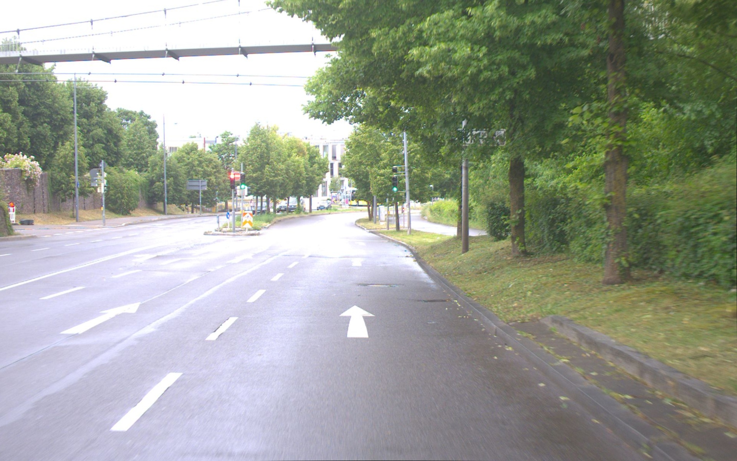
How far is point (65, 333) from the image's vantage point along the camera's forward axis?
15.9 metres

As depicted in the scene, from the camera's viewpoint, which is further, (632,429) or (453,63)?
(453,63)

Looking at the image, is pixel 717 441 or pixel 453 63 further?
pixel 453 63

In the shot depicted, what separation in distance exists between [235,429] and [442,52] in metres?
17.7

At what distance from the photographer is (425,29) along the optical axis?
77.7 feet

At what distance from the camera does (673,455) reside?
25.1ft

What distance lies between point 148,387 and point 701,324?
513cm

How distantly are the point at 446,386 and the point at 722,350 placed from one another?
2387 mm

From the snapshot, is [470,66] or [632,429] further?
[470,66]

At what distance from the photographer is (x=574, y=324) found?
14123 millimetres

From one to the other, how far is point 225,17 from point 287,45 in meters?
2.32

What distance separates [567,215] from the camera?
82.5 feet

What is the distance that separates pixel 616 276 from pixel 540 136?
206 inches

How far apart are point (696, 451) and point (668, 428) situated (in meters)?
0.76

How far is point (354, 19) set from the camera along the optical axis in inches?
1069

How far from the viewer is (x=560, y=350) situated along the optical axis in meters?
13.0

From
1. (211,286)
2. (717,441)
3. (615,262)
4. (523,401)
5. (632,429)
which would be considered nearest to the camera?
(717,441)

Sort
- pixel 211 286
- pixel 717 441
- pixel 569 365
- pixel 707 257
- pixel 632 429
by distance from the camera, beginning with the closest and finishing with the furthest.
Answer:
pixel 717 441, pixel 632 429, pixel 569 365, pixel 707 257, pixel 211 286

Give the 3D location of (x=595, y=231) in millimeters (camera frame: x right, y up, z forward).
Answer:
(3768, -99, 21623)

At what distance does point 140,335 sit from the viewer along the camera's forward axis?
51.2ft

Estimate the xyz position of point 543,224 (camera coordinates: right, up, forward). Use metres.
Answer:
(3.74, 0.02, 27.69)

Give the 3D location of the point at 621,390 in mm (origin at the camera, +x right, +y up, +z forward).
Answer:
(1972, -1263, 10157)

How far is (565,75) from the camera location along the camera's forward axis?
2356 centimetres
